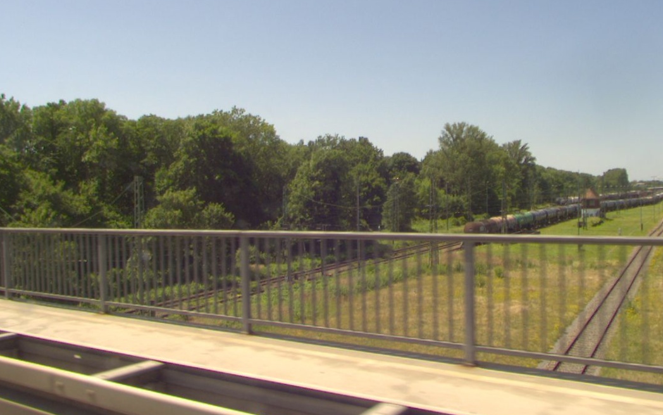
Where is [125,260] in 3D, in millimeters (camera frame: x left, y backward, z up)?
(2386, -7229, -588)

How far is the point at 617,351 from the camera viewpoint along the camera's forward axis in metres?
37.3

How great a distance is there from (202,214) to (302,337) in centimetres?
3309

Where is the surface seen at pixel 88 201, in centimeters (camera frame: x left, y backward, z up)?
(2921, -7519, 62)

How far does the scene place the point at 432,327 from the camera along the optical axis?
44223 mm

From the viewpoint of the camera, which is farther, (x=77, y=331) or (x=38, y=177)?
(x=38, y=177)

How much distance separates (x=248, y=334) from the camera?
1715 inches

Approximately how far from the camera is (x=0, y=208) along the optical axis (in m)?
73.2

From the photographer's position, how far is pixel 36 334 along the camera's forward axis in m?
6.57

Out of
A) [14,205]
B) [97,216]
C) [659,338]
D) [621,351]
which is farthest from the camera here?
[97,216]

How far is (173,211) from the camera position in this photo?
70.1 meters

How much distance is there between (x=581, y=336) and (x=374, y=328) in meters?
14.2

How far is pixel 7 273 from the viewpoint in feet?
29.1

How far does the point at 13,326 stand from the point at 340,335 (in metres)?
36.9

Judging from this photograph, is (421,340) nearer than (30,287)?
No

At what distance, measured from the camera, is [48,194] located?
2841 inches

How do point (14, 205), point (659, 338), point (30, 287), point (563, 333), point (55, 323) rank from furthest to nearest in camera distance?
point (14, 205) → point (563, 333) → point (659, 338) → point (30, 287) → point (55, 323)

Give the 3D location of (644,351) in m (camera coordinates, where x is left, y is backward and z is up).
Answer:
(-18.70, -36.76, -8.28)

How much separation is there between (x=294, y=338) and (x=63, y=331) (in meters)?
36.5

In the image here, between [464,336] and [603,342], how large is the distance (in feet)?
30.0

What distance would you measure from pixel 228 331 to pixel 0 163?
44.7 m

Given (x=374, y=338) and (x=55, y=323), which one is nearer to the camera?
(x=55, y=323)

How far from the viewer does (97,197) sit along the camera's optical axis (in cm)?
7536
